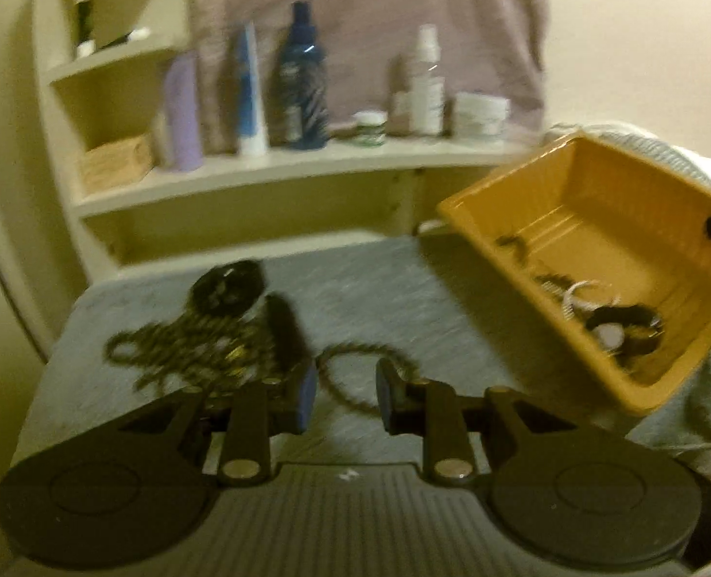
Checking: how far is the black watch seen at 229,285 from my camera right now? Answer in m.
~0.27 metres
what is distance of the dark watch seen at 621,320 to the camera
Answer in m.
~0.20 metres
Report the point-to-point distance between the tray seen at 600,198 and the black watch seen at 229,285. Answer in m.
~0.39 metres
